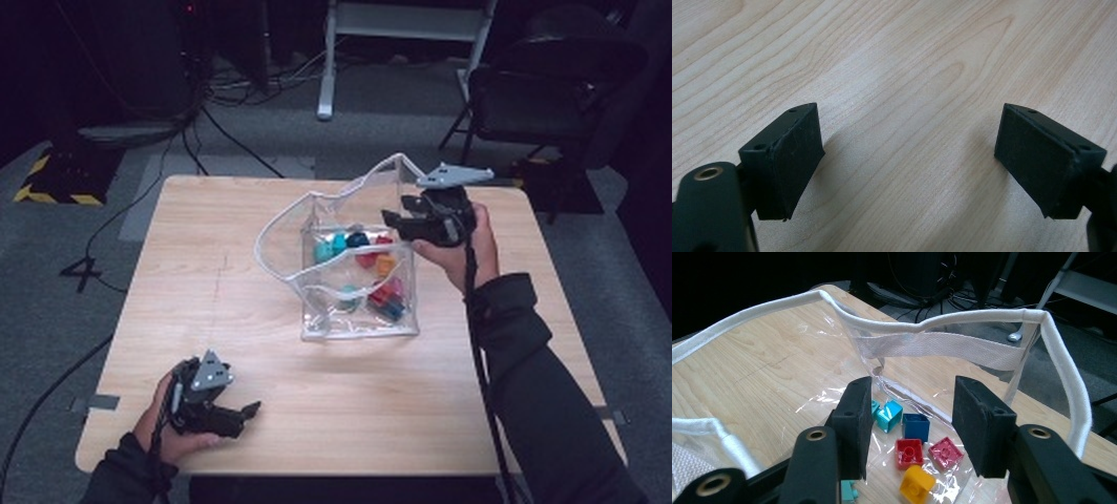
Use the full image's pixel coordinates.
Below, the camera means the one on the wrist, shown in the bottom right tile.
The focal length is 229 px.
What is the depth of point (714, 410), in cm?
31.8
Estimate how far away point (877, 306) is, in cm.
158.8
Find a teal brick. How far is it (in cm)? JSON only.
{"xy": [889, 414], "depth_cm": 30.5}
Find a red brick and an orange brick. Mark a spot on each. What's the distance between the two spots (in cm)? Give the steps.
Red brick: pixel (908, 452), depth ≈ 28.4 cm
Orange brick: pixel (916, 482), depth ≈ 24.2 cm
Gap across the image ≈ 1.8 cm
Depth gap = 28.4 - 24.2 = 4.2 cm
Distance = √(gap across the image² + depth gap²) = √(1.8² + 4.2²) = 4.6 cm
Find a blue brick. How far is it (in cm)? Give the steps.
Pixel: (916, 426)
Edge pixels: (903, 428), (928, 428)
Span in pixels = 928 - 903 = 25 px
Real span ≈ 3.3 cm
Depth = focal length × real span / span in pixels = 229 × 3.3 / 25 = 30.2 cm
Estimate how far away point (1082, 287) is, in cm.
140.1
